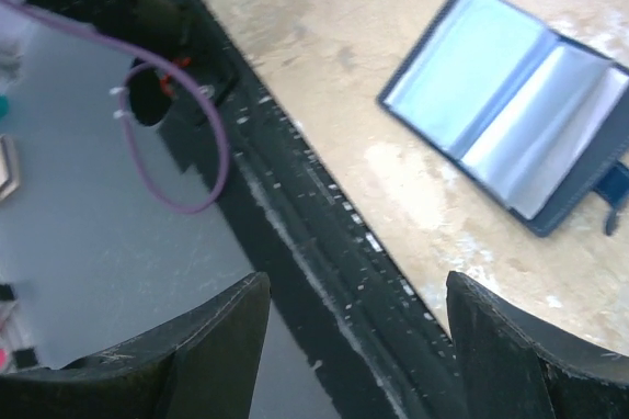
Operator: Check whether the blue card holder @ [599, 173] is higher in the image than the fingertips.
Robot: Yes.
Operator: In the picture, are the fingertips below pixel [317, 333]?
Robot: No.
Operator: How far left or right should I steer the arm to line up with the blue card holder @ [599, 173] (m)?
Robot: My estimate is 0.138m to the right.
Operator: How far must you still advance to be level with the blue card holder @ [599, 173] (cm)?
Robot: The blue card holder @ [599, 173]: 9.9cm.
